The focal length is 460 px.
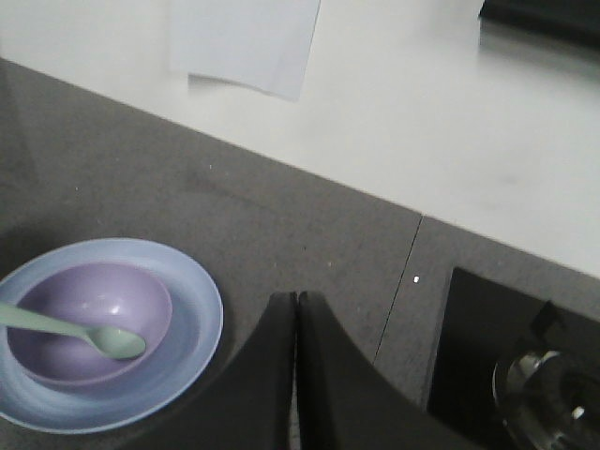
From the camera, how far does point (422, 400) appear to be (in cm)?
45.3

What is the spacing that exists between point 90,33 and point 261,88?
1.052 feet

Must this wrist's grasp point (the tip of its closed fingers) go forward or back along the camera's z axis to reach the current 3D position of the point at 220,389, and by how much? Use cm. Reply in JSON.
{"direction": "back", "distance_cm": 4.8}

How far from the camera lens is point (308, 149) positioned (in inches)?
28.82

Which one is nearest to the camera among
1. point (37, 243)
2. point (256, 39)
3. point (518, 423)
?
point (518, 423)

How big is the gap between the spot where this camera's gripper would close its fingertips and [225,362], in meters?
0.358

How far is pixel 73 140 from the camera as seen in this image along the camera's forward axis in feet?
2.331

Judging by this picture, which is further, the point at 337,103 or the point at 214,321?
the point at 337,103

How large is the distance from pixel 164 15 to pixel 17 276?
0.445 metres

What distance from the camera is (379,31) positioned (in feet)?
1.983

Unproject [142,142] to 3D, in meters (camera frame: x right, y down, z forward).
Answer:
(-0.253, -0.104, 0.735)

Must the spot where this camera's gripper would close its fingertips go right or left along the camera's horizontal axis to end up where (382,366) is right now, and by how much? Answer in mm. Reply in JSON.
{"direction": "right", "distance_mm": 82}

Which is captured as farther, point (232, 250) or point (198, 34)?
point (198, 34)

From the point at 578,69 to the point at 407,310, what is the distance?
1.126 ft

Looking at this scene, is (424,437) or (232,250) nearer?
(424,437)

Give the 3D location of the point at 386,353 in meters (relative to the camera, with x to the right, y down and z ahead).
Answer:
(0.089, 0.154, 0.491)

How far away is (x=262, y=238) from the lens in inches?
23.74

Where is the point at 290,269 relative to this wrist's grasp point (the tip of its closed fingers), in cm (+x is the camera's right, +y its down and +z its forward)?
(-1.5, 4.5, 44.7)

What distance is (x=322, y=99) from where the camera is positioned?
2.233 feet

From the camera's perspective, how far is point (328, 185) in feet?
2.389

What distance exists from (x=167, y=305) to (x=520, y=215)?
1.620ft

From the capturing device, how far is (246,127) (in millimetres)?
755

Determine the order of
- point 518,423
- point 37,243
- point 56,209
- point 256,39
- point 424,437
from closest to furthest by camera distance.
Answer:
point 424,437 < point 518,423 < point 37,243 < point 56,209 < point 256,39

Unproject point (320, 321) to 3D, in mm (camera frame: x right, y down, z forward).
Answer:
(4, 24, 98)

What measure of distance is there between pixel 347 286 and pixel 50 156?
46.3 cm

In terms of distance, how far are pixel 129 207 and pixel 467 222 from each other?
18.83 inches

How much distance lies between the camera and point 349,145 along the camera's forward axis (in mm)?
702
